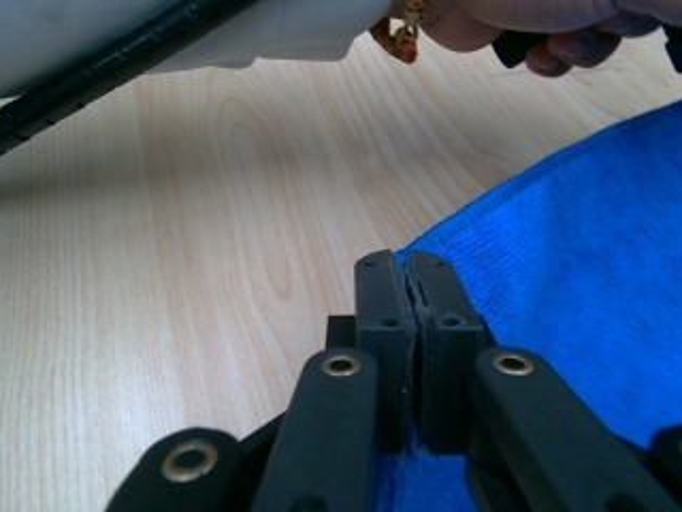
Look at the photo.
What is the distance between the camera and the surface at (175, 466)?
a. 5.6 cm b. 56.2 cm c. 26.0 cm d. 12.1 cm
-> a
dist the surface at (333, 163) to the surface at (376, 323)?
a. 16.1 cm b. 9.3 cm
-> a
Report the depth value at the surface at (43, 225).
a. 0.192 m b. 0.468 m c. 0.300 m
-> a
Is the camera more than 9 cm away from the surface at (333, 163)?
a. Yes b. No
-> a
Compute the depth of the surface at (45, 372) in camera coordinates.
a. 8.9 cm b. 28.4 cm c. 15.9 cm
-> c
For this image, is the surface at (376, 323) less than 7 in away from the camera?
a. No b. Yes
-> b
